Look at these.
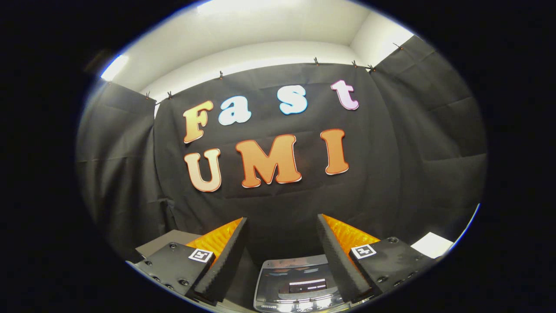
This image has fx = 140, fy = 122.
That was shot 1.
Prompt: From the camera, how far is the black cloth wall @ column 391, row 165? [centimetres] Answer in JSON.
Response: {"estimate_cm": 81.1}

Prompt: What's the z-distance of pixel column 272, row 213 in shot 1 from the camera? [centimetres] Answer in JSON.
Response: {"estimate_cm": 80.7}

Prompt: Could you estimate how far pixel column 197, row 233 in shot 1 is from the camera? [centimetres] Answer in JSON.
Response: {"estimate_cm": 79.4}

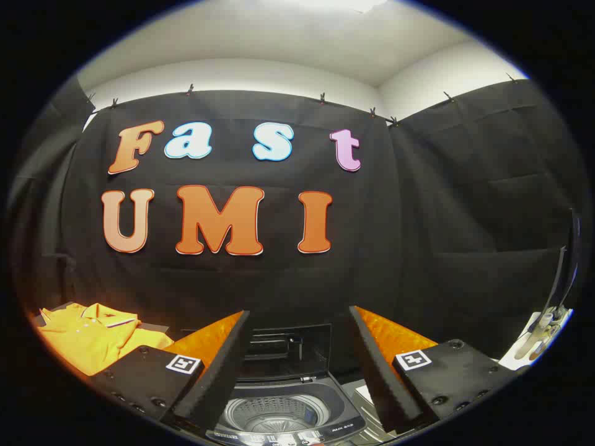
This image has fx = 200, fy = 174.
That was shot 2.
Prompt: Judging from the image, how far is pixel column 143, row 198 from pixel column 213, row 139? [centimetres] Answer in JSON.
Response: {"estimate_cm": 45.3}

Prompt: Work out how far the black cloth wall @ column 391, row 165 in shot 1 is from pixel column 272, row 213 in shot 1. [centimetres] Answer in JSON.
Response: {"estimate_cm": 94.2}

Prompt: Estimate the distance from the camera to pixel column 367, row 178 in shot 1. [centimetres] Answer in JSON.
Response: {"estimate_cm": 81.3}

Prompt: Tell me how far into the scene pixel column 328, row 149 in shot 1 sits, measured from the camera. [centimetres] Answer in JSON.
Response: {"estimate_cm": 81.8}

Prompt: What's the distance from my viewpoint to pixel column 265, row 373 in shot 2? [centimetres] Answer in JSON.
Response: {"estimate_cm": 42.7}

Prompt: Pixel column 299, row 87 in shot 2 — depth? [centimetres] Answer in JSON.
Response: {"estimate_cm": 107.3}

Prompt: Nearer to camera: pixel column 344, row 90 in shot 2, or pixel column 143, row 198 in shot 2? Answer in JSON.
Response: {"estimate": "pixel column 143, row 198 in shot 2"}

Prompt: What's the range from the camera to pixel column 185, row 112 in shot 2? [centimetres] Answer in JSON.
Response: {"estimate_cm": 76.6}

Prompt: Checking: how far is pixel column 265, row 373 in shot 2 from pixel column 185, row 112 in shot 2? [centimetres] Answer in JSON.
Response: {"estimate_cm": 134.3}

